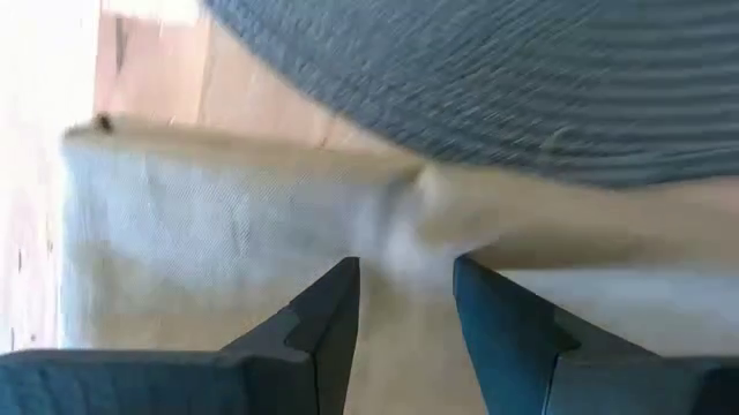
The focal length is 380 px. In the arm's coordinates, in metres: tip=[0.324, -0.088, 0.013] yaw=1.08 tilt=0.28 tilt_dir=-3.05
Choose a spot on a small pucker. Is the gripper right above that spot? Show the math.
Small pucker: pixel (422, 213)
Where the gripper would land: (410, 264)
Error right in the image: about 0.004 m
Error up in the image: about 0.017 m
Image right, in the arm's axes = (cos(yaw), sin(yaw)) = (cos(1.08), sin(1.08)) = (0.471, 0.882)
Image up, in the arm's axes = (-sin(yaw), cos(yaw)) = (-0.882, 0.471)
Move = error right * image right + error up * image up = 0.004 * (0.471, 0.882) + 0.017 * (-0.882, 0.471) = (-0.013, 0.012) m
Goal = tip + move = (0.324, -0.088) + (-0.013, 0.012) = (0.311, -0.076) m
Length of the move = sqrt((-0.013)^2 + 0.012^2) = 0.018 m
Lined up (within 0.02 m)? 0.018 < 0.02, so yes
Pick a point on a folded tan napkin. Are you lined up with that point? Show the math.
Folded tan napkin: pixel (209, 219)
Where the gripper would land: (410, 264)
Error right in the image: about -0.072 m
Error up in the image: about 0.014 m
Image right, in the arm's axes = (cos(yaw), sin(yaw)) = (cos(1.08), sin(1.08)) = (0.471, 0.882)
Image up, in the arm's axes = (-sin(yaw), cos(yaw)) = (-0.882, 0.471)
Move = error right * image right + error up * image up = -0.072 * (0.471, 0.882) + 0.014 * (-0.882, 0.471) = (-0.046, -0.057) m
Goal = tip + move = (0.324, -0.088) + (-0.046, -0.057) = (0.278, -0.145) m
Length of the move = sqrt((-0.046)^2 + (-0.057)^2) = 0.073 m
Lined up (within 0.02 m)? 0.073 >= 0.02, so no
